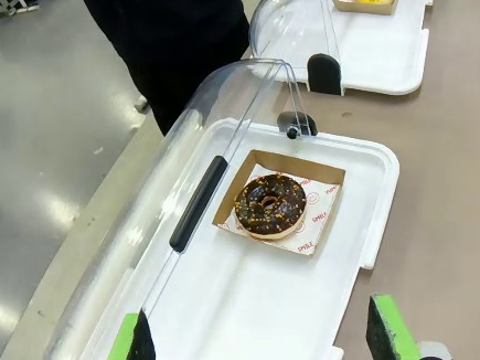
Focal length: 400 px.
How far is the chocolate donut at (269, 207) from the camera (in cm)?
53.9
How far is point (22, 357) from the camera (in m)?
1.486
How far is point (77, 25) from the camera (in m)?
3.009
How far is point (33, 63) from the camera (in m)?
2.875
